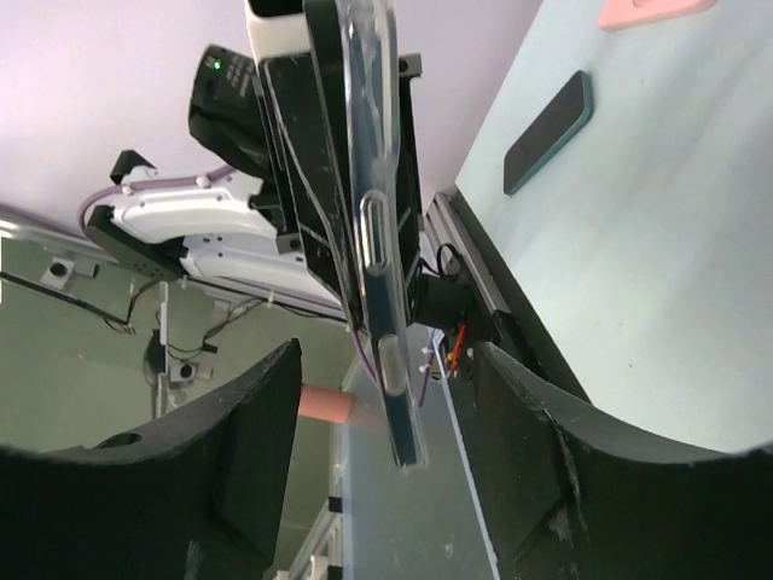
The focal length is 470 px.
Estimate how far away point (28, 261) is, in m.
0.807
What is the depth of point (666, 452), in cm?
6.3
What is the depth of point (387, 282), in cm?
12.1
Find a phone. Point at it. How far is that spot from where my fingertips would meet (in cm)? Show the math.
Where the fingertips would meet: pixel (388, 346), depth ≈ 14.9 cm
Phone: pixel (568, 114), depth ≈ 48.2 cm
Forward = object depth - fingertip depth = 48.2 - 14.9 = 33.3 cm
Right of the fingertips ≈ 18.3 cm
Down from the fingertips ≈ -20.1 cm
Straight-line distance = sqrt(forward^2 + right^2 + down^2) = sqrt(33.3^2 + 18.3^2 + (-20.1)^2) = 43.0 cm
